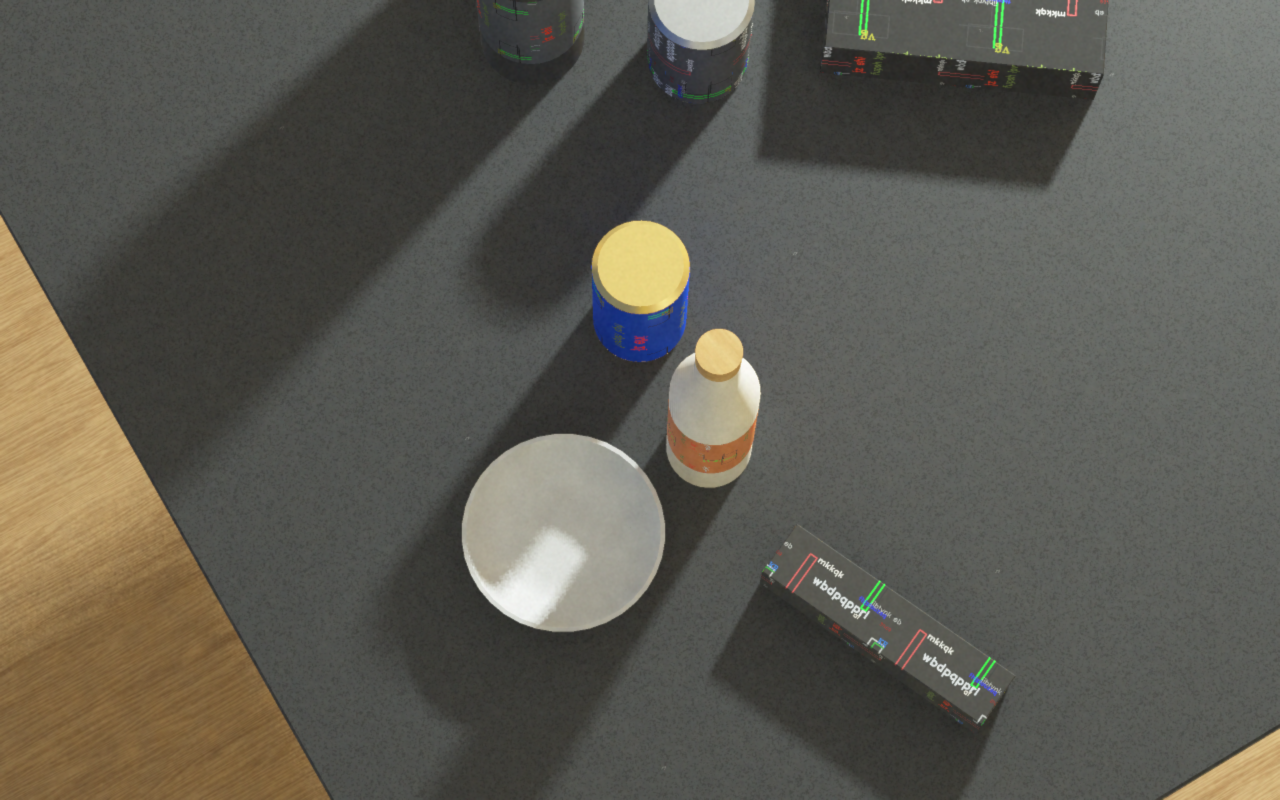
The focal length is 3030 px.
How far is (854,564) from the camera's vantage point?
207.2 centimetres

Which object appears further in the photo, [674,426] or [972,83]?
[972,83]

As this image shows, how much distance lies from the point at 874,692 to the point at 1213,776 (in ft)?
3.313

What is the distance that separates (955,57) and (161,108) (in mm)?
573

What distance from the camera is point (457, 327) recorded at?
2.154 m

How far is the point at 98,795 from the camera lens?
2.982m

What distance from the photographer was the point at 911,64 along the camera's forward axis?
217.5 centimetres

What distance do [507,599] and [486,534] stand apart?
0.163 ft

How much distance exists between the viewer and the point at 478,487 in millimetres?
2087

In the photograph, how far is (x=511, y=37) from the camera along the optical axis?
6.970 feet

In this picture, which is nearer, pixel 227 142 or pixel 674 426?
pixel 674 426

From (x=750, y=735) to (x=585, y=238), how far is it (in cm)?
37.6

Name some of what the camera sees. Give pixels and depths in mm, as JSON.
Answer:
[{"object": "box", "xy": [886, 628], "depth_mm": 2060}, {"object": "bowl", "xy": [563, 532], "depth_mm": 2110}]

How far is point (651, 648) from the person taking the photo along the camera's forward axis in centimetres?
209.2

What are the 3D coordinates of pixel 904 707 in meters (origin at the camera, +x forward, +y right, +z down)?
(2.082, 0.181, 0.211)

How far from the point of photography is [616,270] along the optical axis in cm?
203.8

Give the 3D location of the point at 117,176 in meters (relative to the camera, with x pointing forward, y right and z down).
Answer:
(2.184, -0.376, -0.161)
